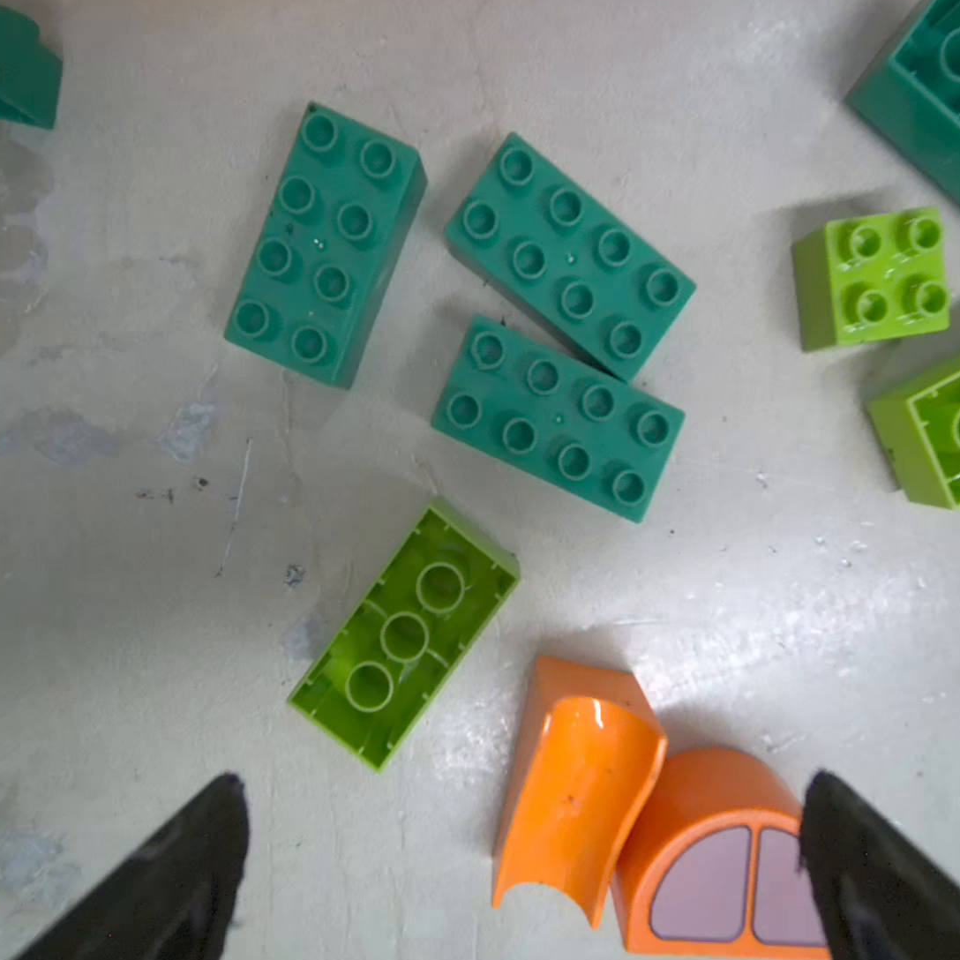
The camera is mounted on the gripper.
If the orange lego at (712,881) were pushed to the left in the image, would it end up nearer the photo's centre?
Yes.
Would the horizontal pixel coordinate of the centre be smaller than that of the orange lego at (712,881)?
Yes.
